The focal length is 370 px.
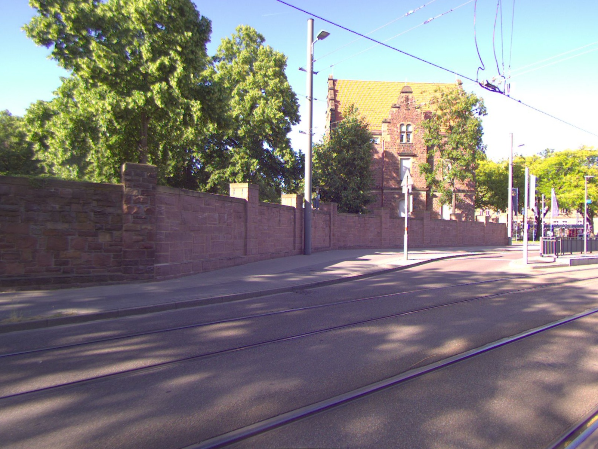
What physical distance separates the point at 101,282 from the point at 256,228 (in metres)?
6.11

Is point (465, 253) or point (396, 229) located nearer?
point (465, 253)

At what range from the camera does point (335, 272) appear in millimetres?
11280

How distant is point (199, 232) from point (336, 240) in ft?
39.8

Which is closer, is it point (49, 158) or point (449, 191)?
point (49, 158)

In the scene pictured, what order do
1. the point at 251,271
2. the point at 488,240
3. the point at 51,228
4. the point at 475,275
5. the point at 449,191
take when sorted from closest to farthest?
the point at 51,228
the point at 251,271
the point at 475,275
the point at 488,240
the point at 449,191

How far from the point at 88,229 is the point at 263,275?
4.32 meters

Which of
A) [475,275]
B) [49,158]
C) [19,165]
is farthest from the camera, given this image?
[19,165]

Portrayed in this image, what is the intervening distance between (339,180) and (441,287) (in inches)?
752

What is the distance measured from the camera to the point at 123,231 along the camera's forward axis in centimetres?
887

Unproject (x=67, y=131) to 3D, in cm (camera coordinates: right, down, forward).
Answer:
(-907, -349, 1478)

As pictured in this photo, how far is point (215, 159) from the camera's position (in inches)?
1327

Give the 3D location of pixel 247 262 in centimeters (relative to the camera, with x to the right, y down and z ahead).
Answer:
(-172, 124, 1245)

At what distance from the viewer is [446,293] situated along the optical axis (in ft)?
28.2

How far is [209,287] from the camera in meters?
8.18

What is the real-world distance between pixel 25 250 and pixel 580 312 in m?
11.2

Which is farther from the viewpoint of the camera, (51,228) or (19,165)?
(19,165)

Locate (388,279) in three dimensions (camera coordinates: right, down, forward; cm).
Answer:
(259, 153, 1060)

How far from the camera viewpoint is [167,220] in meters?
9.66

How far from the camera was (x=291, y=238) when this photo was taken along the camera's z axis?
16.6 m

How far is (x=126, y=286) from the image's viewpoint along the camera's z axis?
327 inches

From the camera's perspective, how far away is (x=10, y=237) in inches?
308

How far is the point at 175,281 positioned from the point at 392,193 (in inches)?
1464
